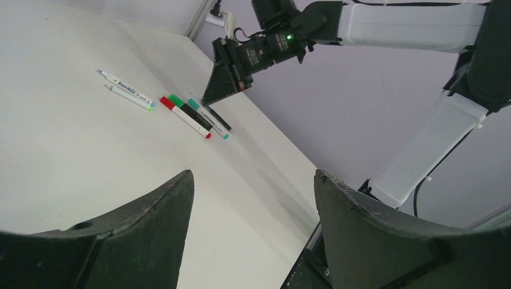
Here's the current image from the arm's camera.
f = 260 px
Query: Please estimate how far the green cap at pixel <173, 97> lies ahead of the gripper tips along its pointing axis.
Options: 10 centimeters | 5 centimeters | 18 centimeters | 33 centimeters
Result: 33 centimeters
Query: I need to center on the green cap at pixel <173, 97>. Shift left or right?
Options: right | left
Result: left
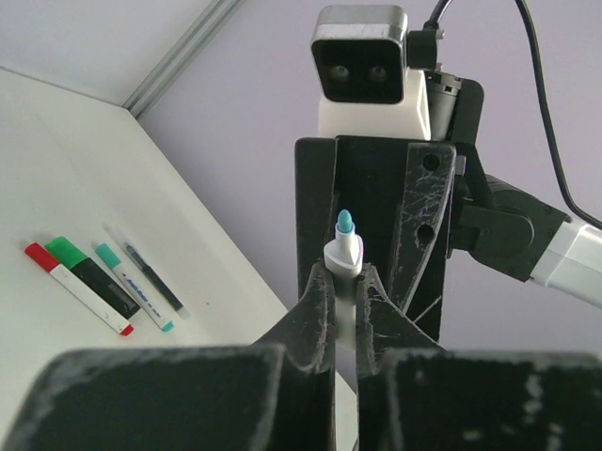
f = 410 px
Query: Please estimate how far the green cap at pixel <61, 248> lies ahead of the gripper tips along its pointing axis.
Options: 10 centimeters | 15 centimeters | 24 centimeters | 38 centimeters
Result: 15 centimeters
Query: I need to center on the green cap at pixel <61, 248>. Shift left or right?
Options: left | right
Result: left
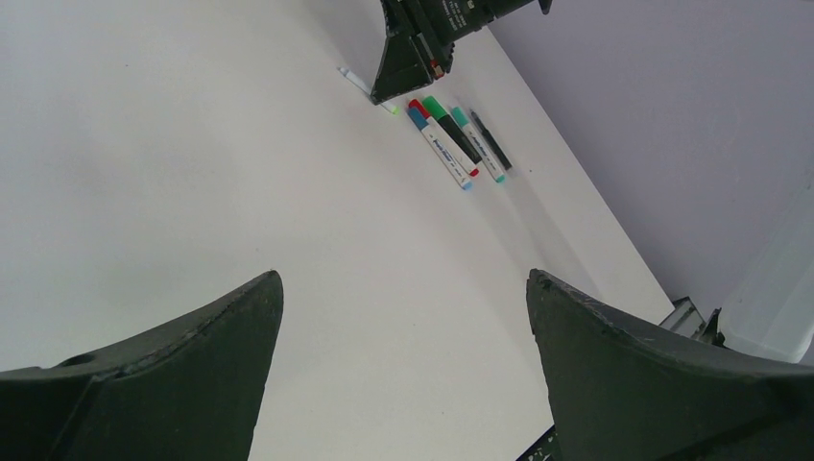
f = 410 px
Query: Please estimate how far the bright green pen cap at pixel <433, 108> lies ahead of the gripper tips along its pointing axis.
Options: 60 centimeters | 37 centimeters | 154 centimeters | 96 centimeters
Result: 37 centimeters
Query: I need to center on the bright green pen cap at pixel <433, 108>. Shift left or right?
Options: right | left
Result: right
